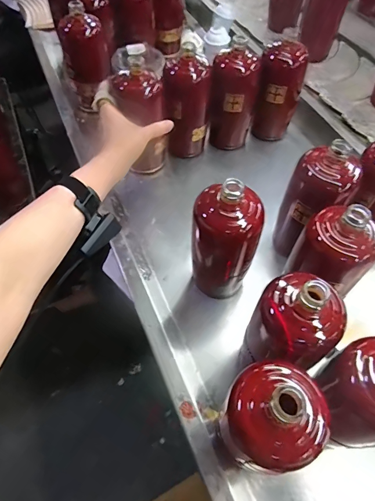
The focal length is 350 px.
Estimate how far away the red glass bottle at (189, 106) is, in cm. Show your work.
Edge pixels: (186, 41), (186, 158)
Real size ≈ 20.8 cm
Size in the image = 158 - 41 = 117 px
Distance = focal length · real size / size in the image = 350 · 20.8 / 117 = 62.2 cm
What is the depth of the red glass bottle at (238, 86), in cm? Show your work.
Edge pixels: (239, 35), (228, 150)
Real size ≈ 21.0 cm
Size in the image = √((239 - 228)² + (150 - 35)²) = 116 px
Distance = focal length · real size / size in the image = 350 · 21.0 / 116 = 63.4 cm
